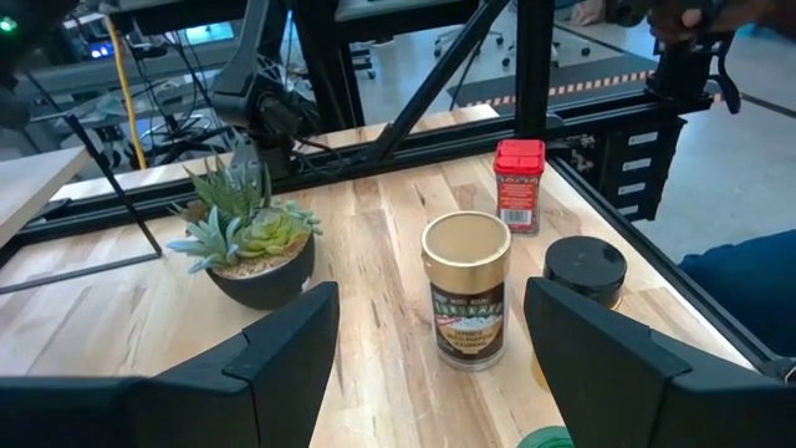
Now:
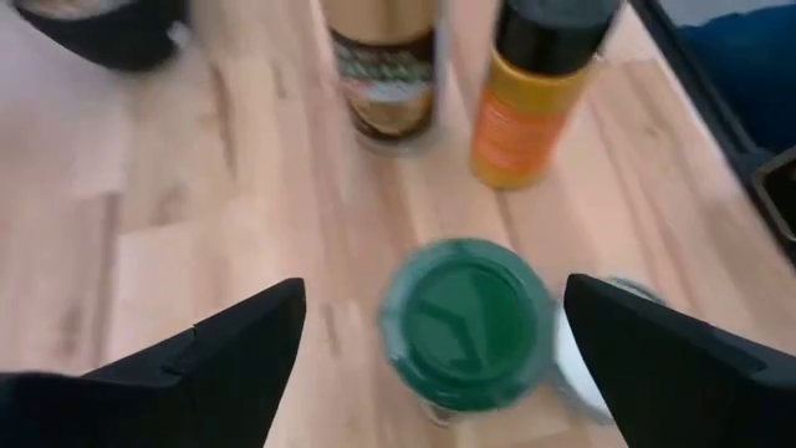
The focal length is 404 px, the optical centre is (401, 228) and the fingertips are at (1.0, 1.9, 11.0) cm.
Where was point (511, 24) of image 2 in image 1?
[555, 281]
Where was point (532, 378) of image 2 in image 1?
out of view
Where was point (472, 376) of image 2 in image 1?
out of view
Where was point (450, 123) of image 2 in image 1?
[513, 344]
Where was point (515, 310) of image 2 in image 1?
out of view
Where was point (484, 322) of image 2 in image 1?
out of view
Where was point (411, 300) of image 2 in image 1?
out of view
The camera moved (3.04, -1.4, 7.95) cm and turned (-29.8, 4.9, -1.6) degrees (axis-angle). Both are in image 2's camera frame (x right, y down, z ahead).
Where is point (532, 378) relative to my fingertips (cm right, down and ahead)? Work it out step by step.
In image 1: out of view, so can't triangulate
Depth ~ 9.6 cm
Right of the camera = (x - centre x) * depth / focal length = (532 - 401) * 9.6 / 404 = 3.1 cm
Down from the camera = (y - centre y) * depth / focal length = (378 - 228) * 9.6 / 404 = 3.6 cm
Offset = (right, down, depth) - fingertips = (3.1, 3.6, 9.6) - (1.0, 1.9, 11.0) = (2.1, 1.7, -1.4) cm
Is that point where the fingertips would close? maybe
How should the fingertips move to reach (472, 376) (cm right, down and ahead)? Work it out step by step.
In image 1: out of view, so can't triangulate
Depth ~ 9.6 cm
Right of the camera = (x - centre x) * depth / focal length = (472 - 401) * 9.6 / 404 = 1.7 cm
Down from the camera = (y - centre y) * depth / focal length = (376 - 228) * 9.6 / 404 = 3.5 cm
Offset = (right, down, depth) - fingertips = (1.7, 3.5, 9.6) - (1.0, 1.9, 11.0) = (0.7, 1.6, -1.4) cm
Is that point where the fingertips would close? maybe
